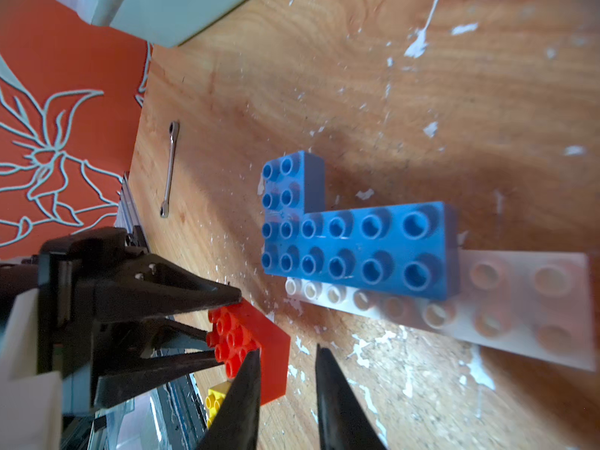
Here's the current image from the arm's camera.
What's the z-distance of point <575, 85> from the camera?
0.099 metres
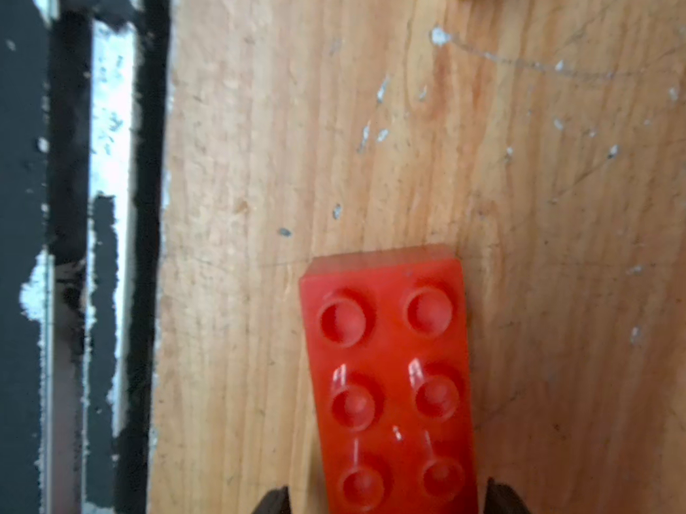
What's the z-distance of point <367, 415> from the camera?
0.092 metres
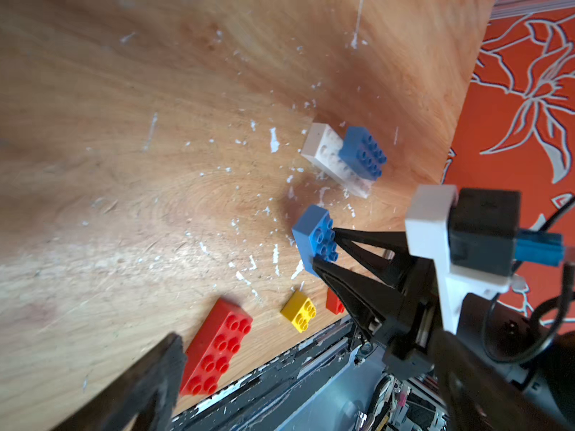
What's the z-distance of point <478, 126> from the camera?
0.630 metres
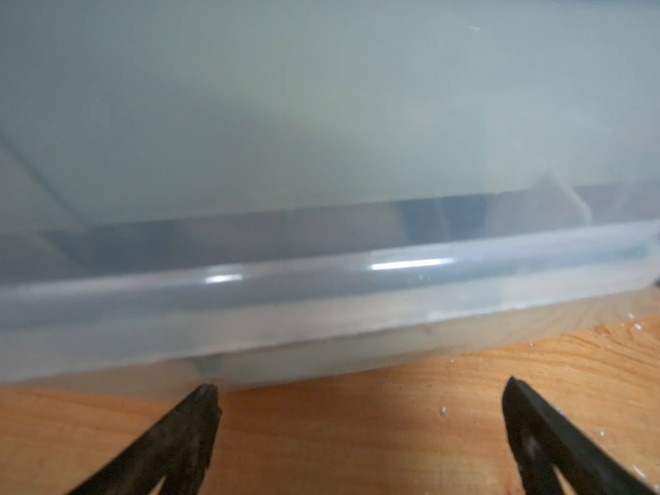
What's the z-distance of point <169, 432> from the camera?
0.078 metres
